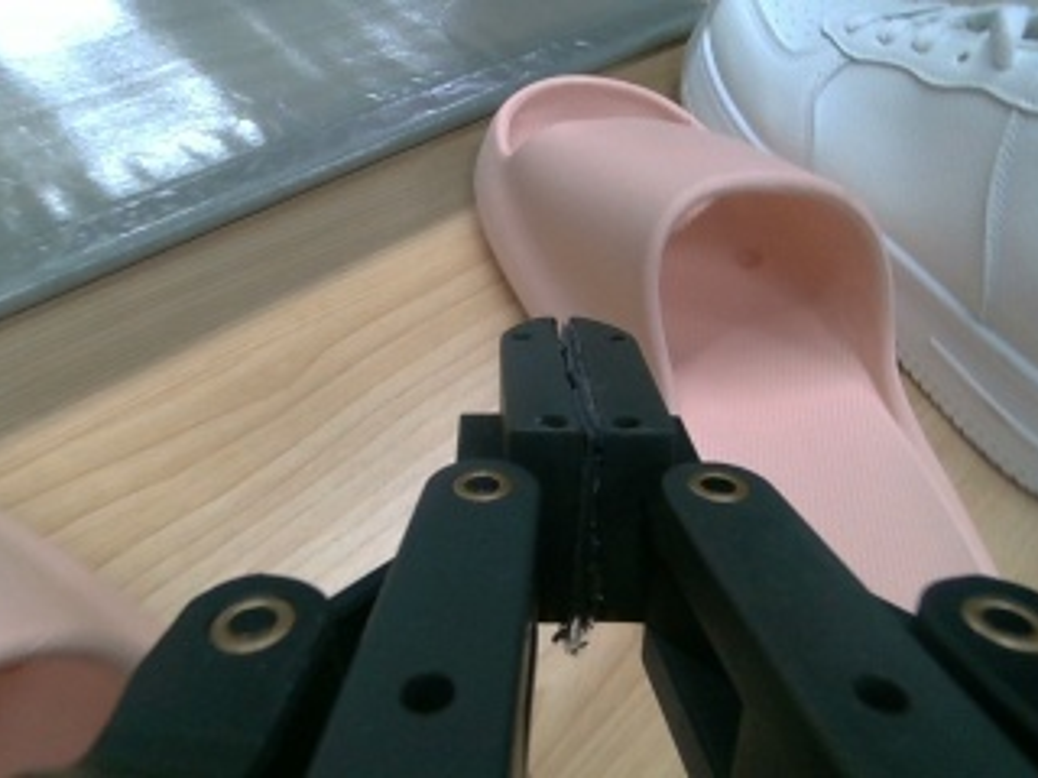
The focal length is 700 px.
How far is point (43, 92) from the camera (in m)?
0.29
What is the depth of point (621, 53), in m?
0.35
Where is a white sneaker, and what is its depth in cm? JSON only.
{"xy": [1000, 121], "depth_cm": 21.5}
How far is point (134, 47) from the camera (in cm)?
31.4
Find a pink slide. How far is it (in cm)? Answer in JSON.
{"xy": [666, 235], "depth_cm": 17.8}
